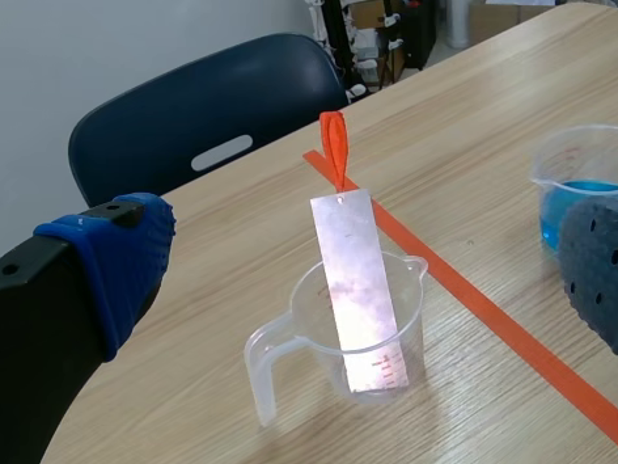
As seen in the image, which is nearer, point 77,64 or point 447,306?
point 447,306

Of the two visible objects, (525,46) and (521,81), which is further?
(525,46)

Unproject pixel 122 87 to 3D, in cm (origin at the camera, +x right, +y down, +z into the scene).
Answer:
(-46.7, -36.2, 128.5)

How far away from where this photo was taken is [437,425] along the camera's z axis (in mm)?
362

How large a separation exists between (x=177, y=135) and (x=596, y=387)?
67.2cm

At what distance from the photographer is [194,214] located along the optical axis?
630 mm

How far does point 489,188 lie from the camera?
1.758 feet

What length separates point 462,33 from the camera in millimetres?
2402

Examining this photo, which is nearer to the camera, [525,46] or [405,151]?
[405,151]

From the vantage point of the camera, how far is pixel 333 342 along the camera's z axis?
0.398m

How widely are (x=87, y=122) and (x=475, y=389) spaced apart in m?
0.650

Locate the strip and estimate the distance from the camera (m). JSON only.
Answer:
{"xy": [352, 282], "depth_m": 0.382}

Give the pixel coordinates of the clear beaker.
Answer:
[352,346]

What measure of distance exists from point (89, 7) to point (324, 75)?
69.1cm

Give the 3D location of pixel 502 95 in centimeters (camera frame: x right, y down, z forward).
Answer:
(25.2, -17.9, 66.5)

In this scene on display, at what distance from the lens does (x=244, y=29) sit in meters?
1.649

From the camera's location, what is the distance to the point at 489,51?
76.7 cm

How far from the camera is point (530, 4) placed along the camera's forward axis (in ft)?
6.907

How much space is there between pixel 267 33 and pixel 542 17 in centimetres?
112.5
